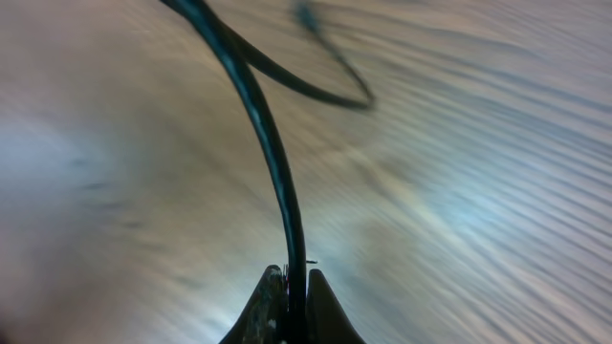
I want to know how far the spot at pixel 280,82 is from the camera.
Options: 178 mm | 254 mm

254 mm

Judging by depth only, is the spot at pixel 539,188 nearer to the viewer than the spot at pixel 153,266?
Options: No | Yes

Yes

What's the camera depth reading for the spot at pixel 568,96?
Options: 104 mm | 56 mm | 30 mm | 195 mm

195 mm

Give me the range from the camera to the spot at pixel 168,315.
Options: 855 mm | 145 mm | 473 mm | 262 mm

262 mm

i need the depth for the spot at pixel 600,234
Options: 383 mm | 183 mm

183 mm

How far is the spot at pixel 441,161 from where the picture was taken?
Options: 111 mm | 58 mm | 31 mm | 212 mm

212 mm

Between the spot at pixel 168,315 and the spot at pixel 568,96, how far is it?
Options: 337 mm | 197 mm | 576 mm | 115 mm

337 mm

